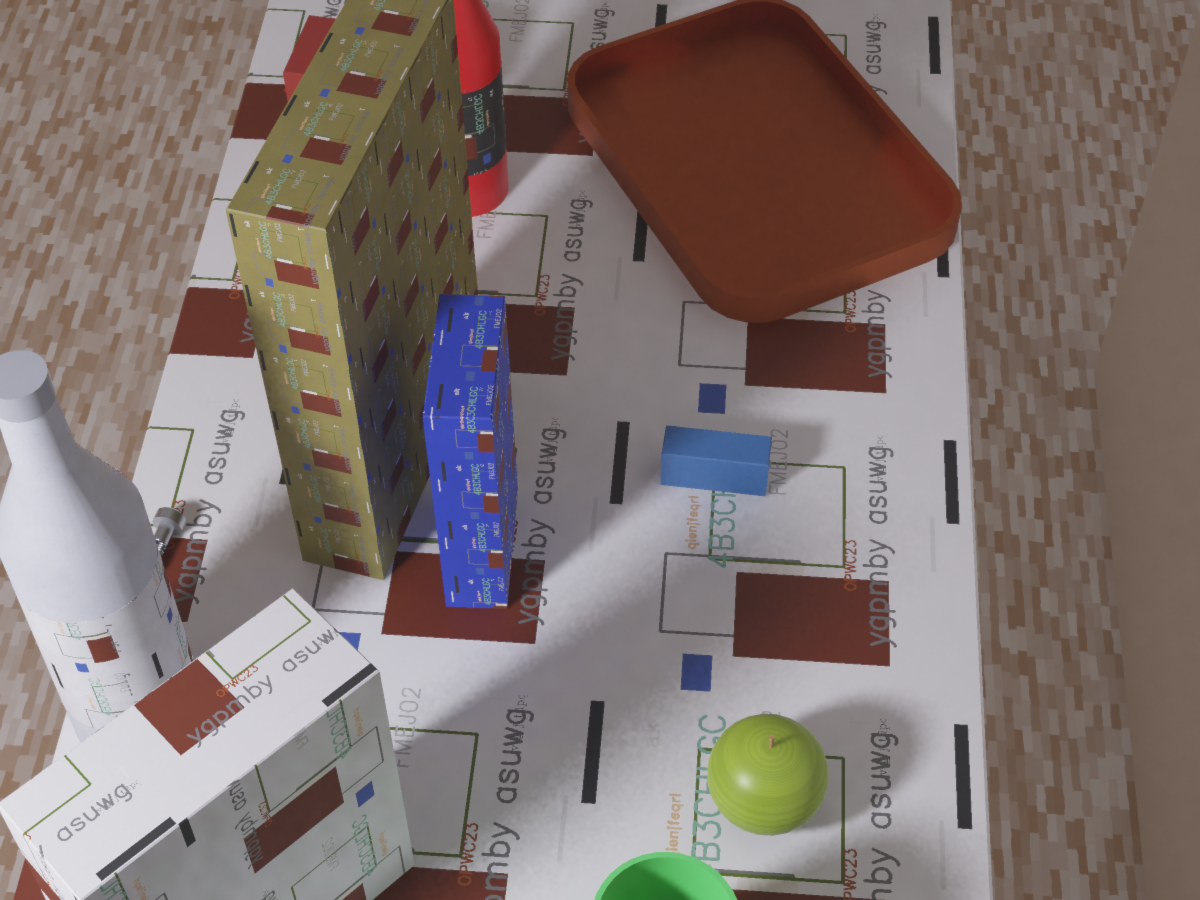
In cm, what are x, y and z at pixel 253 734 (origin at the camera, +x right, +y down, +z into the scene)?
(-16.0, 13.1, 90.5)

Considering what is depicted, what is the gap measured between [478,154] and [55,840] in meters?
0.630

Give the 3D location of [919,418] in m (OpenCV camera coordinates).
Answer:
(0.208, -0.020, 1.279)

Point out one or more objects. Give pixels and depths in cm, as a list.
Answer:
- box [472, 449]: 106.8 cm
- bolt [167, 526]: 121.3 cm

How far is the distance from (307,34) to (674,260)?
12.59 inches

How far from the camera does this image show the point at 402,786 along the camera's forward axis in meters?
1.116

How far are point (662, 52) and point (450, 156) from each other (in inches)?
15.91

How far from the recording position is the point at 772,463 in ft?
4.124

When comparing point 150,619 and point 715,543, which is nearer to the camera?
point 150,619

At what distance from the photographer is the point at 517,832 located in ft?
3.600

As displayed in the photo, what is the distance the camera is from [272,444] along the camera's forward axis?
1.270 meters

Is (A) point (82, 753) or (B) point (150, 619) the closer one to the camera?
(A) point (82, 753)

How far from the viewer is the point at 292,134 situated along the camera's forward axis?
1007 millimetres

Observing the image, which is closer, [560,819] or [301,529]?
[560,819]

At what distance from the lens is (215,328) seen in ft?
4.371

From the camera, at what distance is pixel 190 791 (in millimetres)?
887

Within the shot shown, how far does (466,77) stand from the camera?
1296mm

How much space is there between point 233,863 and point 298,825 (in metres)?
0.039
